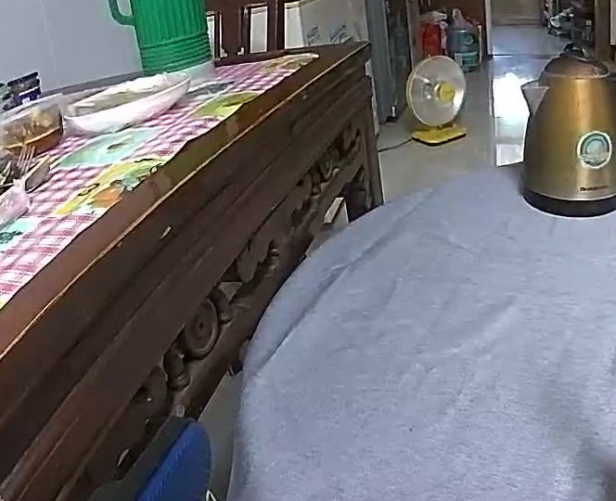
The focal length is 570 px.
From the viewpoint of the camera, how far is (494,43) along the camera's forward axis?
14.645 feet

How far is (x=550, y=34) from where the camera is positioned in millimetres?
4501

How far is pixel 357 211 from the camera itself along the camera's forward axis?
1134 mm

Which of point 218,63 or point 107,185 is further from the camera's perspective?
point 218,63

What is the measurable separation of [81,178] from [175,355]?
0.215 metres

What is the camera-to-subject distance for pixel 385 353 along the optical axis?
55.7 centimetres

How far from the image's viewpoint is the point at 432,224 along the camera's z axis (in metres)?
0.776

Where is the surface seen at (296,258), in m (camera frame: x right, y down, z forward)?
(-0.016, 0.011, 0.781)

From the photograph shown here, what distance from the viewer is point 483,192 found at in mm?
835

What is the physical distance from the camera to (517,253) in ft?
2.185

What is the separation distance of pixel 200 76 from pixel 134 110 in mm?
230

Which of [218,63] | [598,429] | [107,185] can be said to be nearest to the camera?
[598,429]

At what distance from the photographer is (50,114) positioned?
716mm

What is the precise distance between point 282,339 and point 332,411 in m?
0.128

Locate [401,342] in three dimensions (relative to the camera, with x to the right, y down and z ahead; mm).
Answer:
(94, 94, 568)

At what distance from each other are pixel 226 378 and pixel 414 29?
357.7cm

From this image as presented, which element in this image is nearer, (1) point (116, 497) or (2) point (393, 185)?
(1) point (116, 497)

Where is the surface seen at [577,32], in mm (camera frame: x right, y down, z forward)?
(2290, -1961, 4349)

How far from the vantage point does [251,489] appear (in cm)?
44.5

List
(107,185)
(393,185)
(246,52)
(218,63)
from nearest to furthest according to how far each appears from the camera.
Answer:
(107,185) < (218,63) < (246,52) < (393,185)

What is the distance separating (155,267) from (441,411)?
0.274 meters

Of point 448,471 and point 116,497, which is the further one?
point 448,471

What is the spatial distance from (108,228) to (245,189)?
208 mm
